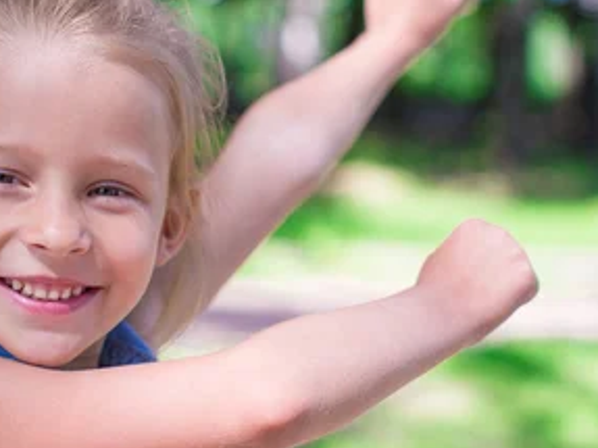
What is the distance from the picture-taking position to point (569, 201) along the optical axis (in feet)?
46.2

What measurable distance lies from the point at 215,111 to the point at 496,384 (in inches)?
169

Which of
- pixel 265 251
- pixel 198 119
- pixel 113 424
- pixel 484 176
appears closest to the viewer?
pixel 113 424

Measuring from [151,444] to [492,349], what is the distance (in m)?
5.24

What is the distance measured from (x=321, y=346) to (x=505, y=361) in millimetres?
5028

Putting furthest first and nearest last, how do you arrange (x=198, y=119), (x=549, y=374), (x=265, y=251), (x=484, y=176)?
(x=484, y=176) → (x=265, y=251) → (x=549, y=374) → (x=198, y=119)

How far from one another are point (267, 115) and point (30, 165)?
61 centimetres

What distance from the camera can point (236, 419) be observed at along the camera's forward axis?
45.5 inches

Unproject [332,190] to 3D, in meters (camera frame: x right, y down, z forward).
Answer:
(0.33, -0.33, 13.12)

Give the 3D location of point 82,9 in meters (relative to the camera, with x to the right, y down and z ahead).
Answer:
(-0.21, -0.21, 1.31)

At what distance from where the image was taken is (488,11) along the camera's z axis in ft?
58.4

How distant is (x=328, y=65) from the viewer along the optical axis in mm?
1906

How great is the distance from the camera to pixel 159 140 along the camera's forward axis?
4.29ft

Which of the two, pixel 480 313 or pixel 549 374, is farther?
pixel 549 374

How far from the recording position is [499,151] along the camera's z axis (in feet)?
57.1

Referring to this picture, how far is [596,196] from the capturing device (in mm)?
14558

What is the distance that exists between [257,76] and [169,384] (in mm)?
25802

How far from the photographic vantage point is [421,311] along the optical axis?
122 cm

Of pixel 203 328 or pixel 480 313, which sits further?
pixel 203 328

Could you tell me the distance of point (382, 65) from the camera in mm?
1867

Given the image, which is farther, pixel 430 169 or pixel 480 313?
pixel 430 169

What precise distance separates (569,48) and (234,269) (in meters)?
22.0

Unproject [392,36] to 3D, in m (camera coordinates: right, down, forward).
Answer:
(0.13, -0.26, 1.89)
